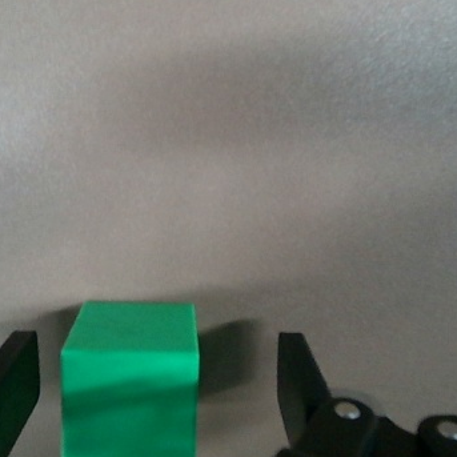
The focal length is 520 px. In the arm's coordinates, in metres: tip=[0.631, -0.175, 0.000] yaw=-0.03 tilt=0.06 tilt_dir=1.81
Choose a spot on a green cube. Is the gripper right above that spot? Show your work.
Green cube: pixel (131, 408)
Where the gripper would land: (157, 373)
Offset right in the image ≈ -0.005 m
Offset up in the image ≈ 0.002 m
Image right, in the arm's axes = (cos(yaw), sin(yaw)) = (cos(-0.03), sin(-0.03)) = (1.000, -0.030)
Image up, in the arm's axes = (-sin(yaw), cos(yaw)) = (0.030, 1.000)
Move = offset right × image right + offset up × image up = -0.005 × (1.000, -0.030) + 0.002 × (0.030, 1.000) = (-0.005, 0.002) m
New position = tip + move = (0.631, -0.175) + (-0.005, 0.002) = (0.626, -0.173) m
Length of the move = √((-0.005)² + 0.002²) = 0.005 m
Lined up (within 0.02 m)? 0.005 < 0.02, so yes
